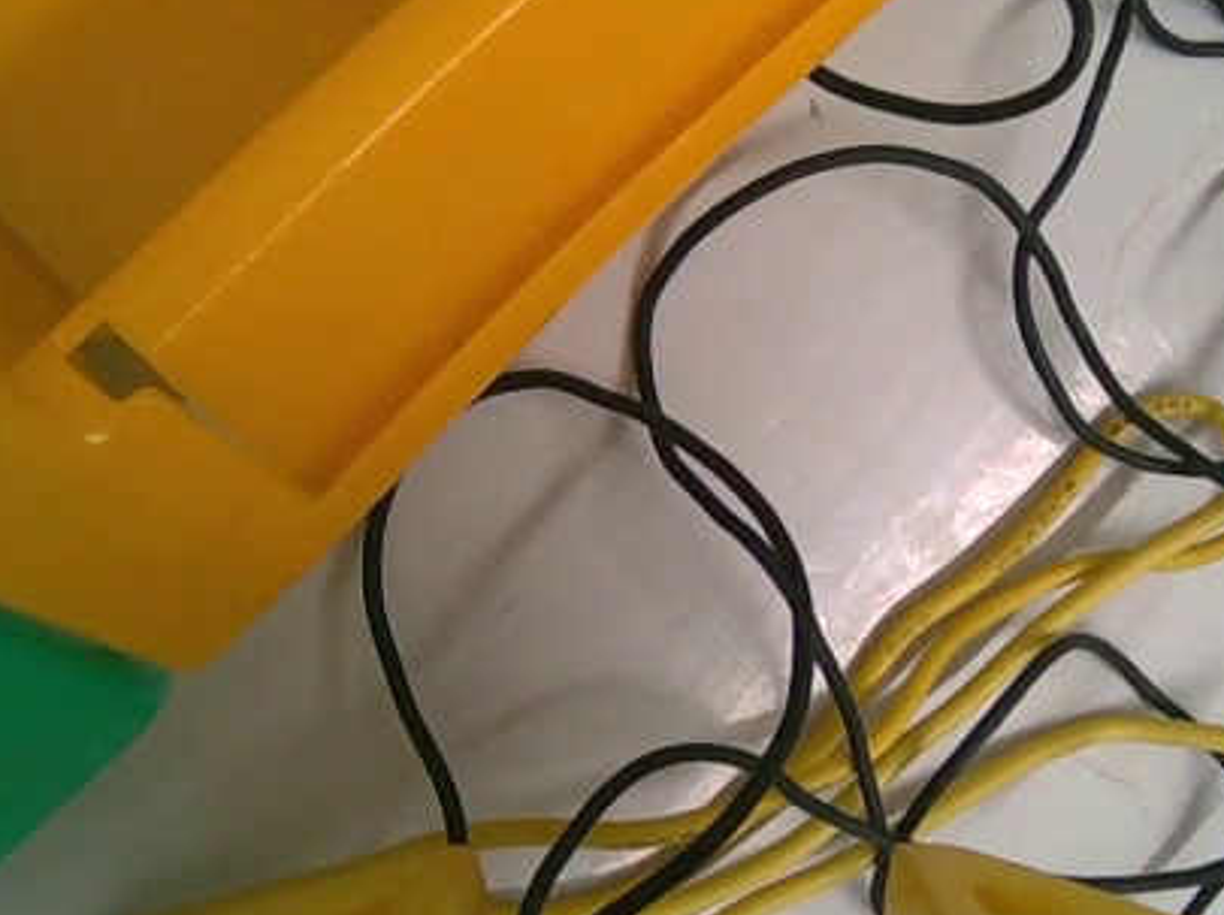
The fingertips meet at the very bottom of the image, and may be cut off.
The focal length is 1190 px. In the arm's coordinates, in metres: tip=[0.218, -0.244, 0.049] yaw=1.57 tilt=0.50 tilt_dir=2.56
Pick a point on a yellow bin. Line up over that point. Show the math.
Yellow bin: pixel (137, 188)
Where the gripper would land: (614, 814)
Error right in the image ≈ -0.042 m
Error up in the image ≈ 0.060 m
Image right, in the arm's axes = (cos(yaw), sin(yaw)) = (cos(1.57), sin(1.57)) = (0.001, 1.000)
Image up, in the arm's axes = (-sin(yaw), cos(yaw)) = (-1.000, 0.001)
Move = error right × image right + error up × image up = -0.042 × (0.001, 1.000) + 0.060 × (-1.000, 0.001) = (-0.060, -0.042) m
New position = tip + move = (0.218, -0.244) + (-0.060, -0.042) = (0.158, -0.286) m
Length of the move = √((-0.060)² + (-0.042)²) = 0.073 m
Lined up to begin with (within 0.02 m)? 0.073 ≥ 0.02, so no
